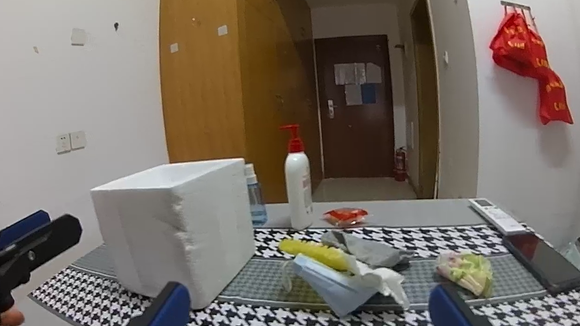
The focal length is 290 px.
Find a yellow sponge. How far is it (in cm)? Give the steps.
Pixel: (325, 254)
Opposite edges: (281, 240), (346, 262)
Span in pixels = √((346 − 281)² + (262 − 240)²) = 69 px
Physical span ≈ 8.0 cm
Depth = focal length × physical span / span in pixels = 290 × 8.0 / 69 = 33.6 cm
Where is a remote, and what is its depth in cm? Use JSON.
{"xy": [486, 208], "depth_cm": 52.0}
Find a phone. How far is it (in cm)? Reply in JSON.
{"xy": [535, 260], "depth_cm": 32.0}
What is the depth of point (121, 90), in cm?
125.2
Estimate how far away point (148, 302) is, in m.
0.34
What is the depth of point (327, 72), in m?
3.74
